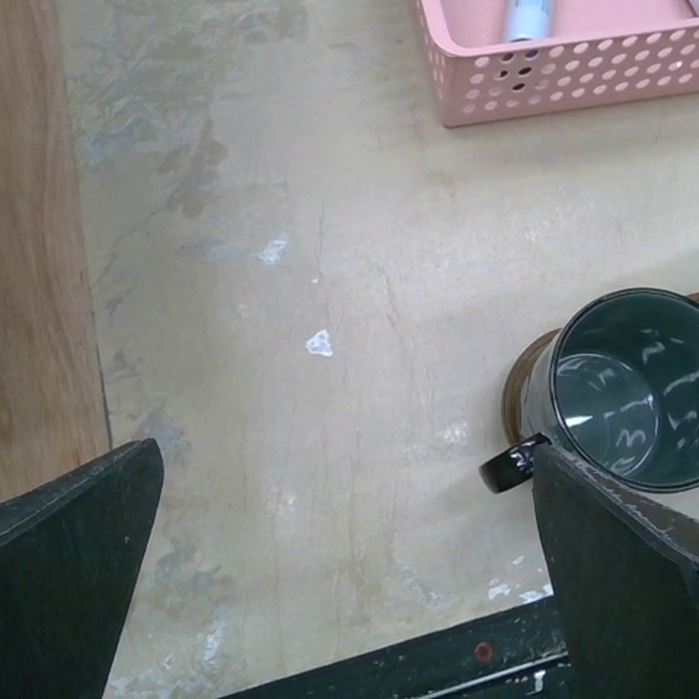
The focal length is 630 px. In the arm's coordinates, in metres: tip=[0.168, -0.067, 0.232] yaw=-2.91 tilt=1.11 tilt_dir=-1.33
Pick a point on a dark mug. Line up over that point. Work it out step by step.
Dark mug: at (637, 396)
Going straight down, the gripper lands at: (366, 498)
Offset right in the image ~ 0.149 m
Offset up in the image ~ 0.054 m
Image right, in the arm's axes = (cos(yaw), sin(yaw)) = (cos(-2.91), sin(-2.91)) = (-0.973, -0.230)
Image up, in the arm's axes = (-sin(yaw), cos(yaw)) = (0.230, -0.973)
Move = offset right * image right + offset up * image up = 0.149 * (-0.973, -0.230) + 0.054 * (0.230, -0.973) = (-0.133, -0.087) m
New position = tip + move = (0.168, -0.067) + (-0.133, -0.087) = (0.035, -0.154) m
Distance to move = sqrt((-0.133)**2 + (-0.087)**2) = 0.159 m
Lined up already (within 0.02 m)? 0.159 >= 0.02, so no
